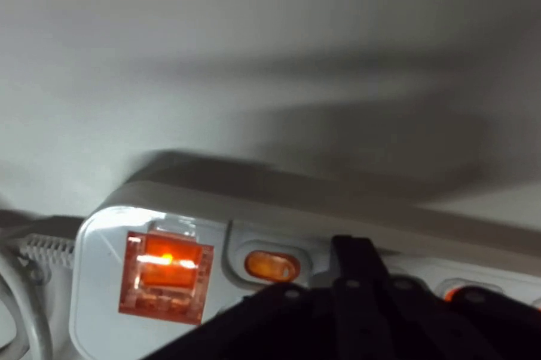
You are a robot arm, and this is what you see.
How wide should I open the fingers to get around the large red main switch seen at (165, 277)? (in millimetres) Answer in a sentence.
In reality, the large red main switch seen at (165, 277) is 33 mm wide.
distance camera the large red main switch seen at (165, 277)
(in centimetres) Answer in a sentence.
The camera is separated from the large red main switch seen at (165, 277) by 17.2 cm.
